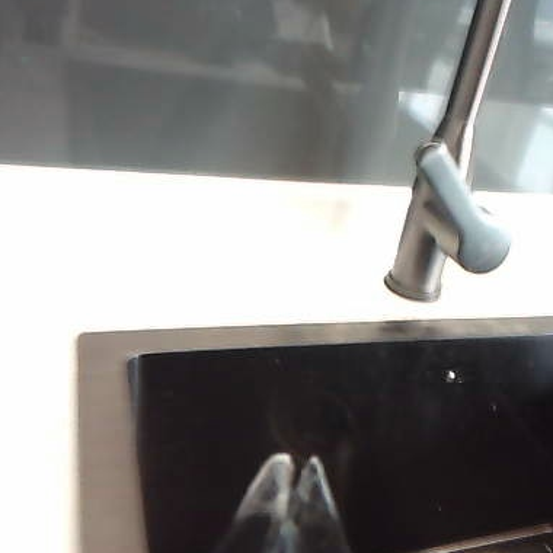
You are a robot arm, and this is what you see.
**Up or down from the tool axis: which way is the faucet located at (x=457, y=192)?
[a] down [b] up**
a

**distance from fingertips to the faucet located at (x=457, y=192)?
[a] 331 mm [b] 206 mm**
a

